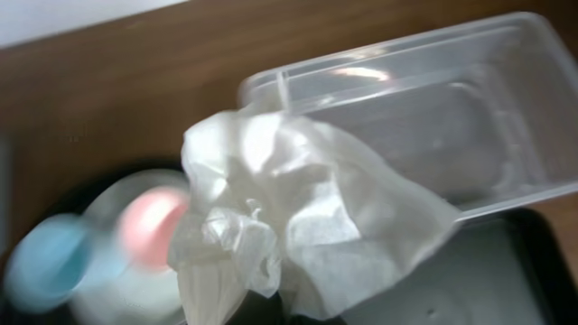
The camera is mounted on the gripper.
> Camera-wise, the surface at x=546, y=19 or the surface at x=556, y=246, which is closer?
surface at x=556, y=246
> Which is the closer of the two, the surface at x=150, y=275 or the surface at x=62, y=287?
surface at x=62, y=287
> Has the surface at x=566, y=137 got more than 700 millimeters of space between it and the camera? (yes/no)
No
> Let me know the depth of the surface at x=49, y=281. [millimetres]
275
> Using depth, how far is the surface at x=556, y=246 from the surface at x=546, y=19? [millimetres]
330
